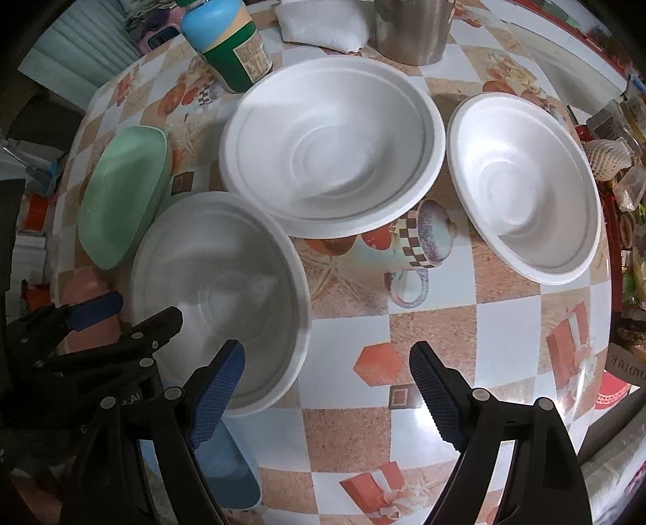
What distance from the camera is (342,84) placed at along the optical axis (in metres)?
0.132

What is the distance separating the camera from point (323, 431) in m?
0.155

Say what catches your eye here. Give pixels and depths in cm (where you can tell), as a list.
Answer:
- folded white cloth (323, 24)
- green plate (121, 193): 18.7 cm
- blue plate (226, 469): 16.3 cm
- metal cup (412, 28)
- green-and-cream can (229, 40)

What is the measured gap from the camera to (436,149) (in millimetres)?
106

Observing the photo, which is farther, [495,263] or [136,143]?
[136,143]

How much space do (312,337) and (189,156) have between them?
0.602 ft

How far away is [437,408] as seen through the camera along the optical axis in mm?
72

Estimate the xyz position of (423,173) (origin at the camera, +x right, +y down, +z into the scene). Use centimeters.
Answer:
(4.7, -5.0, 10.7)

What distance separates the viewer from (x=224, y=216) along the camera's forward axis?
0.426ft

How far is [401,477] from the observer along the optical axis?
0.145 m

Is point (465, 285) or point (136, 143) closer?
point (465, 285)

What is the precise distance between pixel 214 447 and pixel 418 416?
0.172 metres

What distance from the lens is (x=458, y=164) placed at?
104 mm

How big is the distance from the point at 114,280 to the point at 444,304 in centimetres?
29.3

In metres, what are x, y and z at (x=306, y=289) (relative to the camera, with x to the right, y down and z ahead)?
(-0.009, 0.006, 0.114)

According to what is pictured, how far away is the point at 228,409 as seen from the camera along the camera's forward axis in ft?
0.395

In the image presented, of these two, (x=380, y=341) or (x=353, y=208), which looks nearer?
(x=353, y=208)

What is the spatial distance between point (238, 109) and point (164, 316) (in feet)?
0.440
